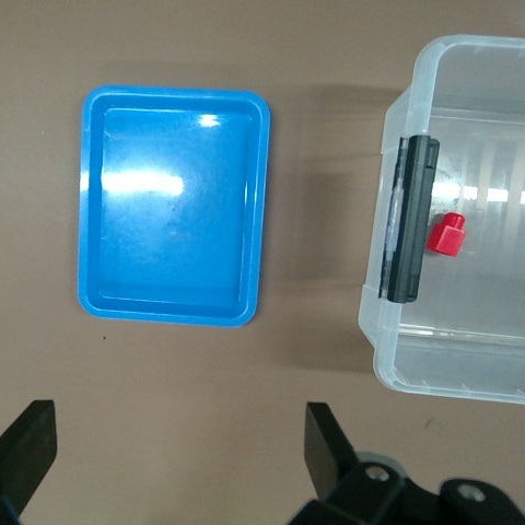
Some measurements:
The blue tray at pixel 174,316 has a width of 26 cm.
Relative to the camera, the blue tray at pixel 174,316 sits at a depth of 63 cm.
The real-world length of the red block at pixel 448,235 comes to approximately 6 cm.
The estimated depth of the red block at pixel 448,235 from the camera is 58 cm.
